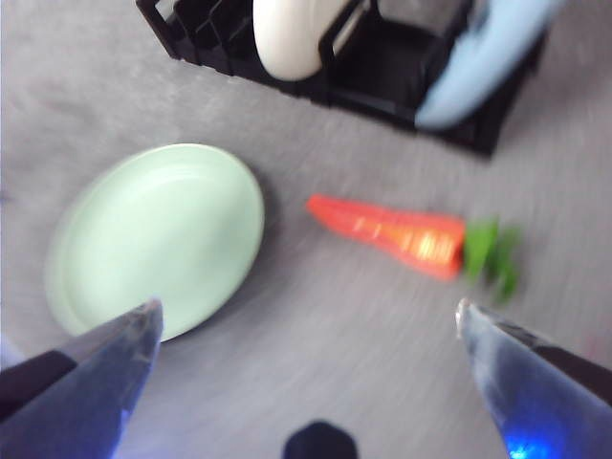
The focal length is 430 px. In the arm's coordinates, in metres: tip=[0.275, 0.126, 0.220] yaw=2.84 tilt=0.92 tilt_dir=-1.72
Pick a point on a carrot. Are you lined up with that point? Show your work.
Carrot: at (426, 241)
Where the gripper would land if lowered vertically: (364, 408)
Error right in the picture ≈ 0.054 m
Error up in the picture ≈ 0.108 m
Picture right, in the arm's axes = (cos(yaw), sin(yaw)) = (cos(2.84), sin(2.84)) = (-0.955, 0.297)
Picture up, in the arm's axes = (-sin(yaw), cos(yaw)) = (-0.297, -0.955)
Move = error right · picture right + error up · picture up = 0.054 · (-0.955, 0.297) + 0.108 · (-0.297, -0.955) = (-0.084, -0.087) m
Target = tip + move = (0.275, 0.126) + (-0.084, -0.087) = (0.191, 0.039) m
Distance to move = √((-0.084)² + (-0.087)²) = 0.121 m
Lined up (within 0.02 m)? 0.121 ≥ 0.02, so no
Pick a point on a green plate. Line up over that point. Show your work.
Green plate: at (166, 229)
Where the gripper would land if lowered vertically: (364, 408)
Error right in the picture ≈ -0.181 m
Error up in the picture ≈ 0.164 m
Picture right, in the arm's axes = (cos(yaw), sin(yaw)) = (cos(2.84), sin(2.84)) = (-0.955, 0.297)
Picture up, in the arm's axes = (-sin(yaw), cos(yaw)) = (-0.297, -0.955)
Move = error right · picture right + error up · picture up = -0.181 · (-0.955, 0.297) + 0.164 · (-0.297, -0.955) = (0.124, -0.210) m
Target = tip + move = (0.275, 0.126) + (0.124, -0.210) = (0.399, -0.084) m
Distance to move = √(0.124² + (-0.210)²) = 0.244 m
Lined up already (within 0.02 m)? 0.244 ≥ 0.02, so no
